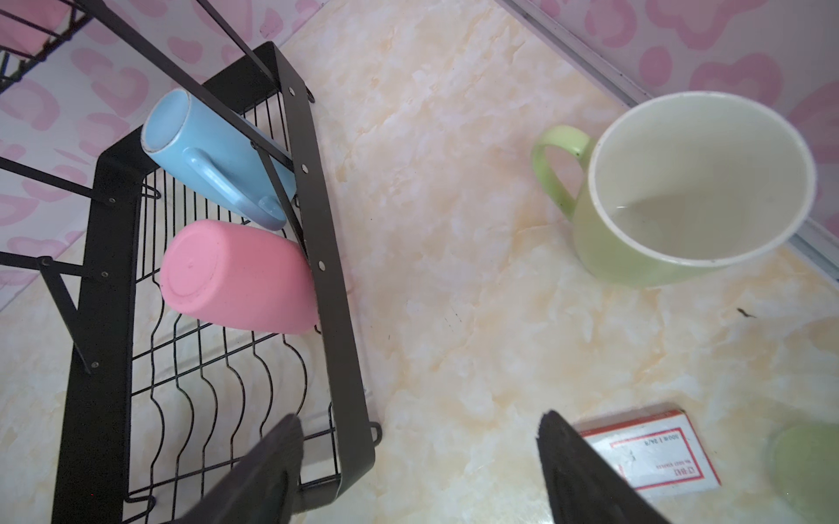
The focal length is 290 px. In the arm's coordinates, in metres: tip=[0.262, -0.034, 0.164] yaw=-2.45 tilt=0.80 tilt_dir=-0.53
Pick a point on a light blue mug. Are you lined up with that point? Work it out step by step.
Light blue mug: pixel (217, 153)
Going straight down, the gripper lands at: (480, 385)
Offset right in the image ≈ -0.187 m
Offset up in the image ≈ 0.164 m
Image right, in the arm's axes = (cos(yaw), sin(yaw)) = (cos(-2.45), sin(-2.45)) = (-0.770, -0.638)
Image up, in the arm's axes = (-sin(yaw), cos(yaw)) = (0.638, -0.770)
Move = offset right × image right + offset up × image up = -0.187 × (-0.770, -0.638) + 0.164 × (0.638, -0.770) = (0.249, -0.007) m
Target = tip + move = (0.262, -0.034) + (0.249, -0.007) = (0.511, -0.041) m
Length of the move = √(0.249² + (-0.007)²) = 0.249 m
Lined up (within 0.02 m)? 0.249 ≥ 0.02, so no
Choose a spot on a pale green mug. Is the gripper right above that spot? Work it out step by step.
Pale green mug: pixel (636, 258)
Going straight down, the gripper lands at: (480, 385)
Offset right in the image ≈ 0.088 m
Offset up in the image ≈ 0.064 m
Image right, in the arm's axes = (cos(yaw), sin(yaw)) = (cos(-2.45), sin(-2.45)) = (-0.770, -0.638)
Image up, in the arm's axes = (-sin(yaw), cos(yaw)) = (0.638, -0.770)
Move = offset right × image right + offset up × image up = 0.088 × (-0.770, -0.638) + 0.064 × (0.638, -0.770) = (-0.027, -0.105) m
Target = tip + move = (0.262, -0.034) + (-0.027, -0.105) = (0.235, -0.139) m
Length of the move = √((-0.027)² + (-0.105)²) = 0.108 m
Lined up (within 0.02 m)? 0.108 ≥ 0.02, so no
